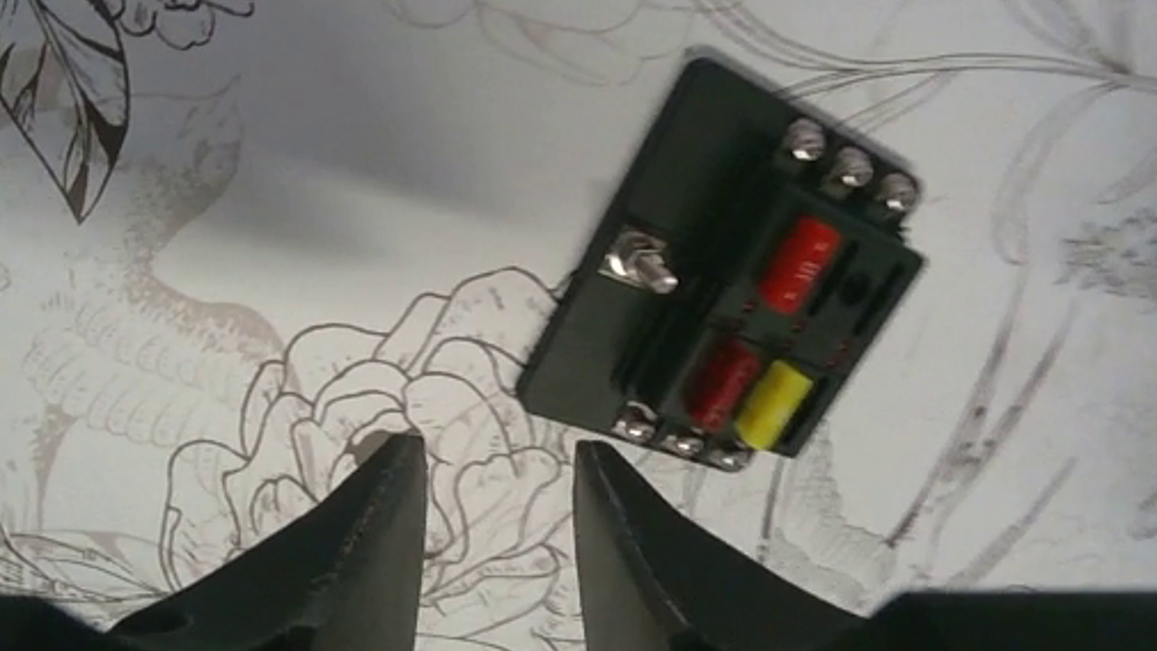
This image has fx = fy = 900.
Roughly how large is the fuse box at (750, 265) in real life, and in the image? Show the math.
Actual size ≈ 8.6 cm
Opposite edges: (653, 448), (828, 118)
Size in the image = √((828 − 653)² + (448 − 118)²) = 374 px
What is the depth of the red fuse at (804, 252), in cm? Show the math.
Actual size ≈ 2.0 cm
Opposite edges: (769, 307), (824, 223)
Size in the image = √((824 − 769)² + (307 − 223)²) = 100 px
Distance from the camera = focal length × actual size ÷ size in the image = 900 × 2.0 ÷ 100 = 18.0 cm
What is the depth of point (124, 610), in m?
0.204
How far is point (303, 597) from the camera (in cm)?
8.1
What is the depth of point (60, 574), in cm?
19.4
